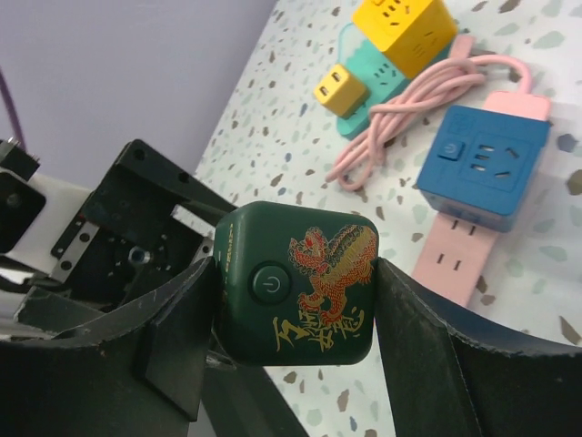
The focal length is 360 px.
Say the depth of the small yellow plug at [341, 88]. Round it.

0.35 m

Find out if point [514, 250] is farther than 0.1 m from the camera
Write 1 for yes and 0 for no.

1

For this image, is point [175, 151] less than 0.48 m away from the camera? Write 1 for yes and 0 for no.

0

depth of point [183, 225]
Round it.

0.28 m

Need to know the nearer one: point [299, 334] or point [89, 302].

point [299, 334]

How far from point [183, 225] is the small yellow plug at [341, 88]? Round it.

0.20 m

